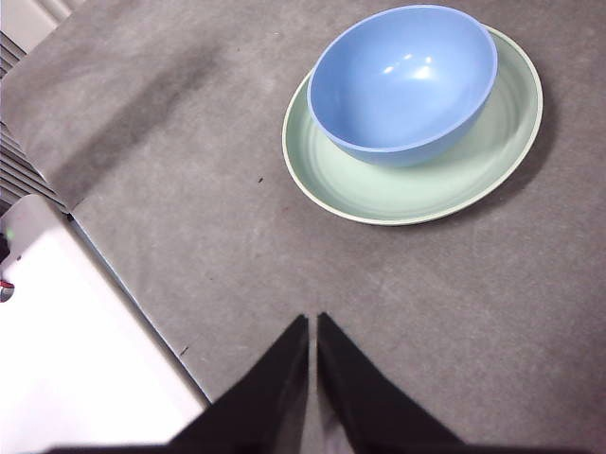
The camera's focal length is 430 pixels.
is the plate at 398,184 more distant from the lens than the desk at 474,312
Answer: Yep
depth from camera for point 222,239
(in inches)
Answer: 14.6
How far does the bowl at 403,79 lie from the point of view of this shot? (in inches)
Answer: 14.1
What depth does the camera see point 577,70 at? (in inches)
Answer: 13.1
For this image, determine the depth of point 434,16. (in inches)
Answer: 12.8
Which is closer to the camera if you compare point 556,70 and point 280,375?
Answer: point 280,375
